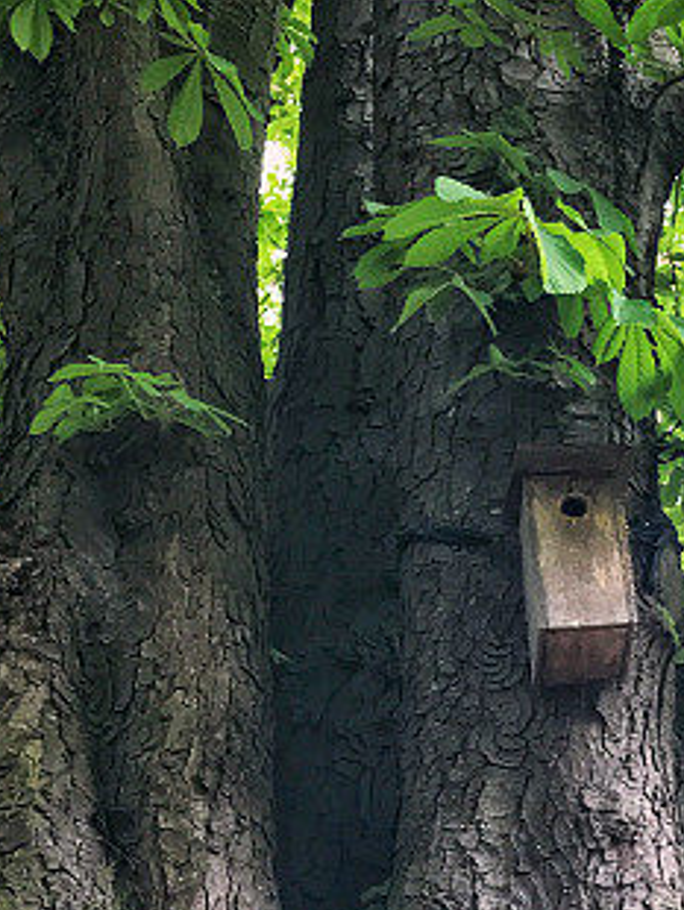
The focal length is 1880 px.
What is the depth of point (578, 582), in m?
2.40
